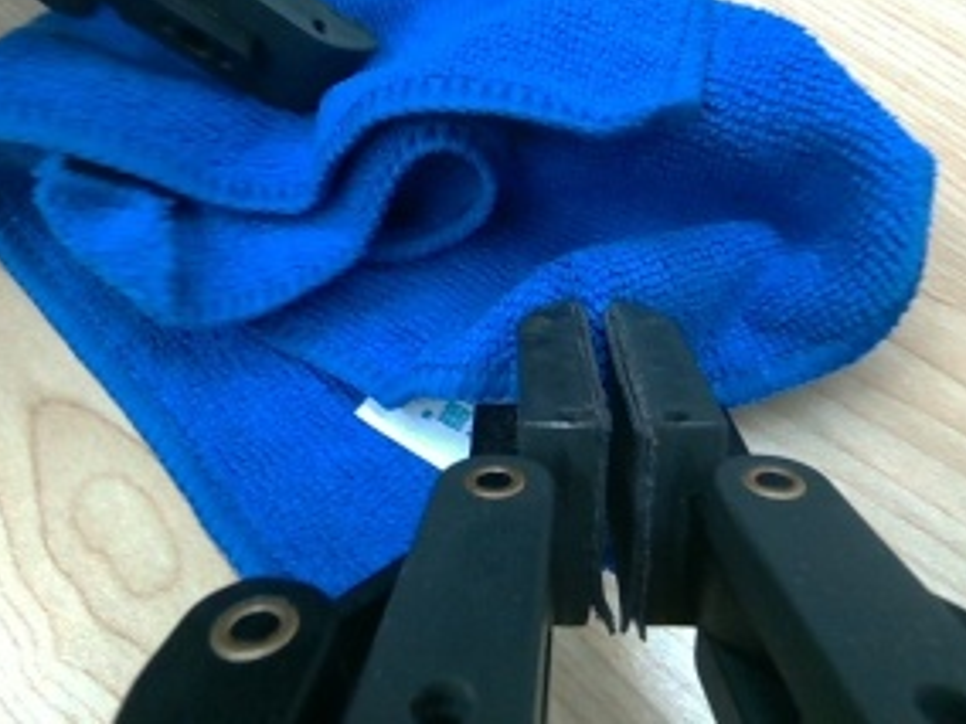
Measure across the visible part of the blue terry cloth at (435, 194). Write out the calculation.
Real span ≈ 13.4 cm
Edges: (78, 355), (801, 31)
Span in pixels = sqrt((801 - 78)^2 + (355 - 31)^2) = 792 px
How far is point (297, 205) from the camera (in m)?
0.125
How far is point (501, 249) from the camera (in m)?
0.133
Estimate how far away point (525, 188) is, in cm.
13.1
